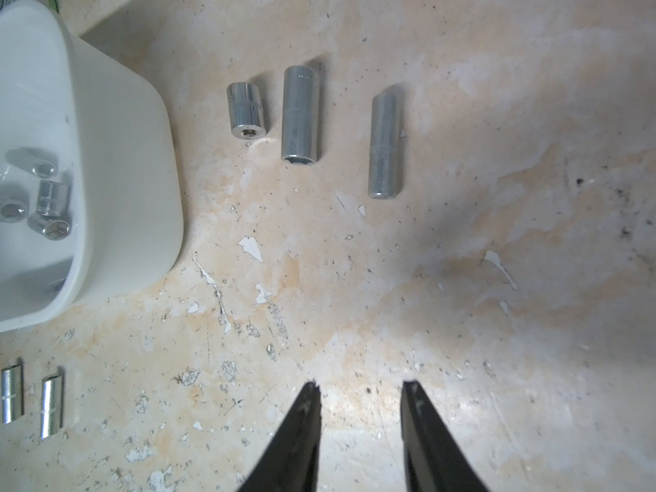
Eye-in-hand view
### what depth is point (x=371, y=382) at
[A] 26.0 cm
[B] 75.3 cm
[C] 15.3 cm
[D] 44.2 cm
[C]

### Tell me the distance from the camera to point (x=46, y=170).
[A] 55.8 cm
[B] 25.9 cm
[B]

### What's the range from the camera to point (x=61, y=26)?
[A] 32.2 cm
[B] 15.0 cm
[B]

### For point (x=72, y=59) and point (x=628, y=402), which is farther from the camera?
[A] point (x=72, y=59)
[B] point (x=628, y=402)
[A]

### Distance of point (x=114, y=370) from the lens?
[A] 24.3 cm
[B] 8.8 cm
[C] 14.7 cm
[D] 5.3 cm
[A]

### how far apart point (x=371, y=382) and point (x=46, y=170)
[A] 53.5 cm
[B] 31.5 cm
[C] 90.8 cm
[D] 18.6 cm
[B]

### depth from camera for point (x=39, y=147)
[A] 7.9 cm
[B] 14.6 cm
[C] 27.1 cm
[C]

### Tell me how far it is between point (x=114, y=370) and point (x=628, y=402).
[A] 68.3 cm
[B] 33.1 cm
[B]

